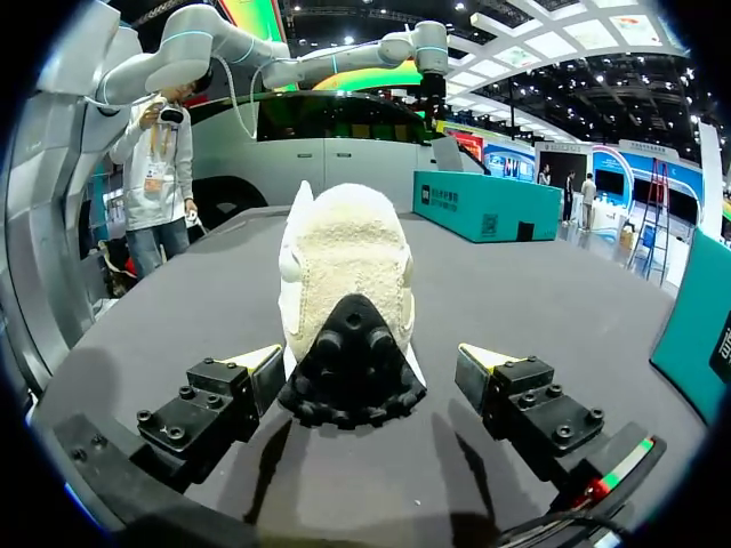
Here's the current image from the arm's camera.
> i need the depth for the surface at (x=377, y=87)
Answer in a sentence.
The distance between the camera and the surface at (x=377, y=87) comes out to 4.054 m.
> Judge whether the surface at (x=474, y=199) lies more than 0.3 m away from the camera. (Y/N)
Y.
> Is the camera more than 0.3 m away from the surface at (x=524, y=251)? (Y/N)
Y.
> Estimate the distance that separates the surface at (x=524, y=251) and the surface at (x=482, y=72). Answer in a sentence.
Measured point to point, the surface at (x=524, y=251) and the surface at (x=482, y=72) are 6.842 m apart.
